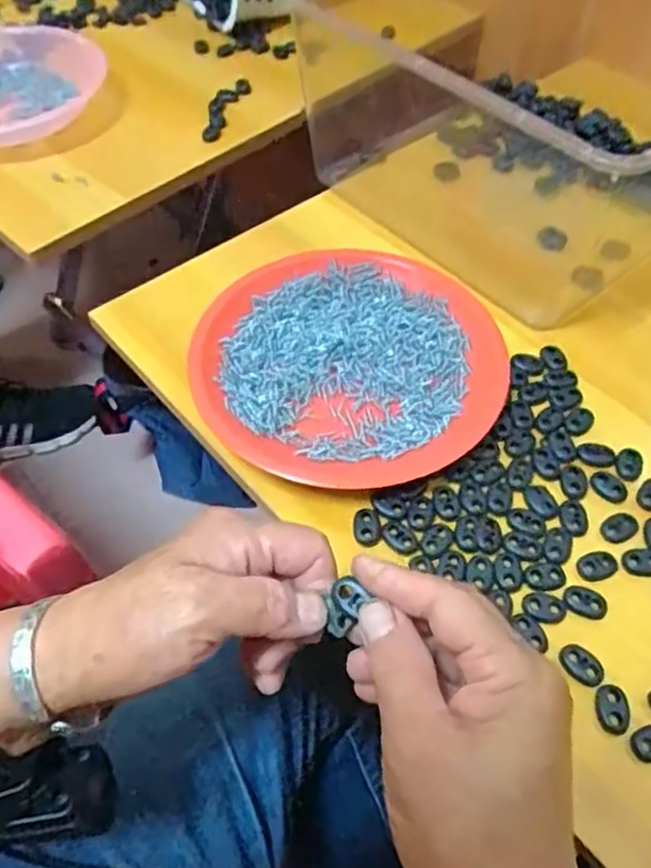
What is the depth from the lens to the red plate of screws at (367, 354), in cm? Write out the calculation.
Edge pixels: (188, 368), (509, 368)
True size parallel to the image plane ≈ 20.8 cm
Size in pixels = 509 − 188 = 321 px
Focal length ≈ 660 px
Depth = focal length × true size / size in pixels = 660 × 20.8 / 321 = 42.8 cm
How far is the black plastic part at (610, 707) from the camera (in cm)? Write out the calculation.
Edge pixels: (606, 684), (618, 735)
True size parallel to the image plane ≈ 2.5 cm
Size in pixels = √((618 − 606)² + (735 − 684)²) = 52 px
Depth = focal length × true size / size in pixels = 660 × 2.5 / 52 = 31.7 cm
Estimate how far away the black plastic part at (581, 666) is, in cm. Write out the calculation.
Edge pixels: (561, 649), (602, 682)
True size parallel to the image plane ≈ 2.6 cm
Size in pixels = √((602 − 561)² + (682 − 649)²) = 53 px
Depth = focal length × true size / size in pixels = 660 × 2.6 / 53 = 32.4 cm
